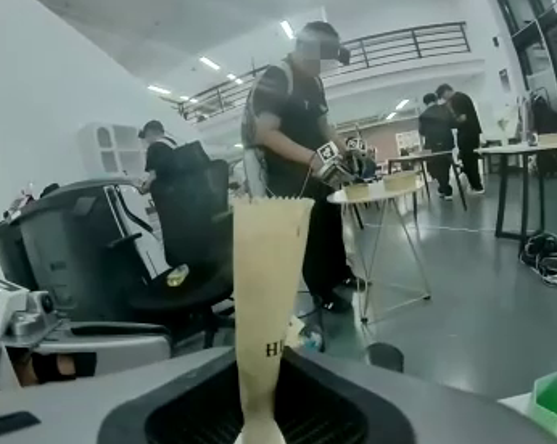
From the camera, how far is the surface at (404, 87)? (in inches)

Approximately 194.4 inches.

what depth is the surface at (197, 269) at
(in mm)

Approximately 1294 millimeters.

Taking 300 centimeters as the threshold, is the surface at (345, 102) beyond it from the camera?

Yes.

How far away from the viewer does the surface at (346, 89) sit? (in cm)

Approximately 536.3 centimeters.

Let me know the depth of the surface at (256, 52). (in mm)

Approximately 6531 millimeters.

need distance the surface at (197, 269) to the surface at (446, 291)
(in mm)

Approximately 1477 millimeters.

